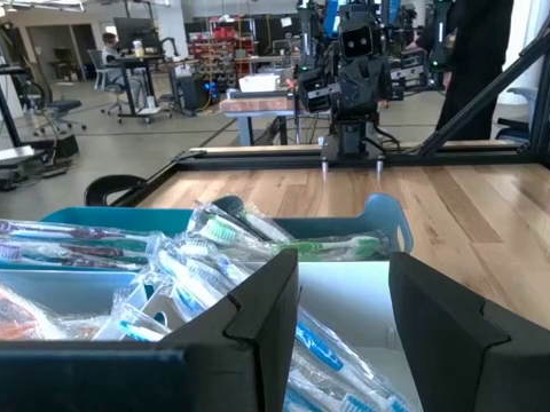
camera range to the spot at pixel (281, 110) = 1.80 m
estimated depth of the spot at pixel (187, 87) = 5.16 m
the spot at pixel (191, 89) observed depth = 5.18 m
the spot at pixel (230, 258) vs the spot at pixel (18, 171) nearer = the spot at pixel (230, 258)
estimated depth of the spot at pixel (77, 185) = 3.66 m
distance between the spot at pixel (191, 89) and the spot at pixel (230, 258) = 5.25 m
